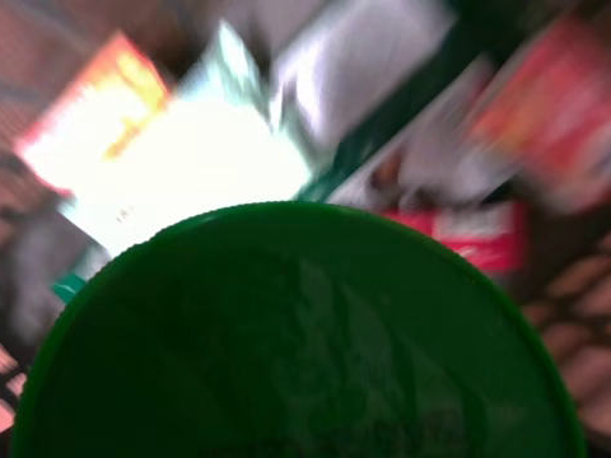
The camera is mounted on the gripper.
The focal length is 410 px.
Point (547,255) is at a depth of 9.3 inches.
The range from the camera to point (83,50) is 6.5 inches.
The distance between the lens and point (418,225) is 8.7 inches.
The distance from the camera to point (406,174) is 9.0 inches.
